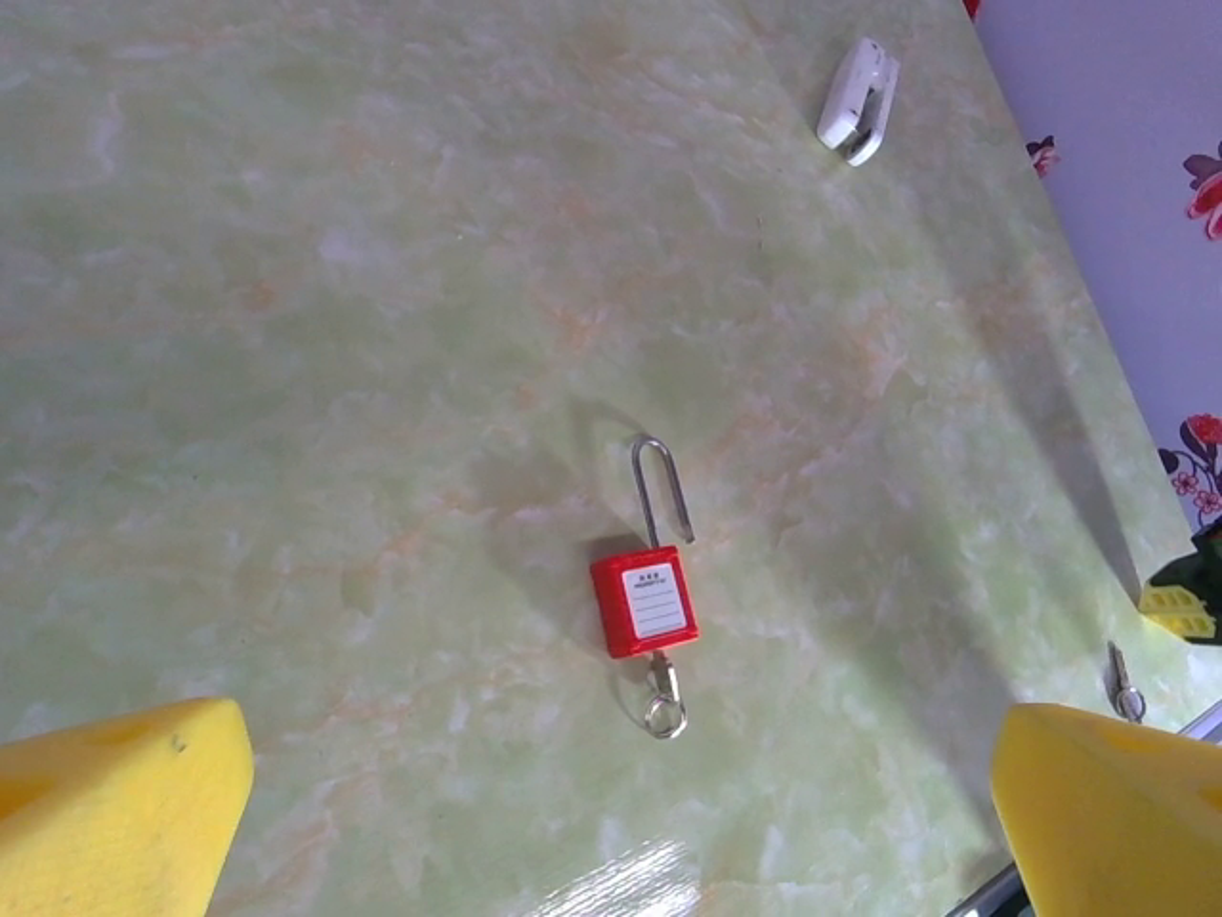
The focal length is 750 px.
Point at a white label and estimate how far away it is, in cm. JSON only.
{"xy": [652, 591], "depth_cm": 34.2}
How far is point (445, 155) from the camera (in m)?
0.384
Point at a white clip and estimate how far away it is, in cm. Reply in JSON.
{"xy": [854, 113], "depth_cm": 51.8}
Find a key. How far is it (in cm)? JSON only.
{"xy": [1131, 702], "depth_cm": 51.3}
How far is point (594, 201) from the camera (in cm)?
42.1
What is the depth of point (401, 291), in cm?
35.1
